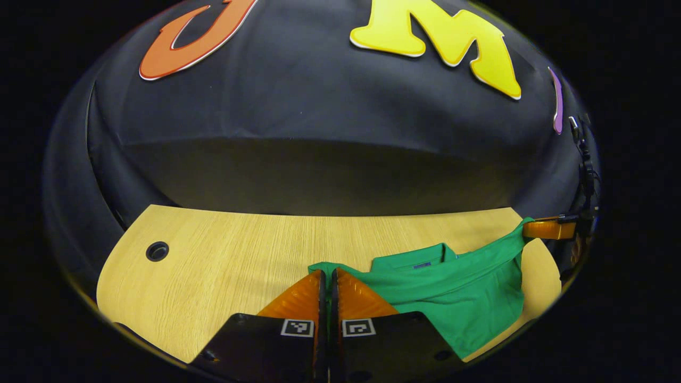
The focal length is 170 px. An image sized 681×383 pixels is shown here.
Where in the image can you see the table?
[223,255]

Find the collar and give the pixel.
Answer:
(412,260)

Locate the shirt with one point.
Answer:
(452,290)

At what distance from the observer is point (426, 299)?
17.9 cm
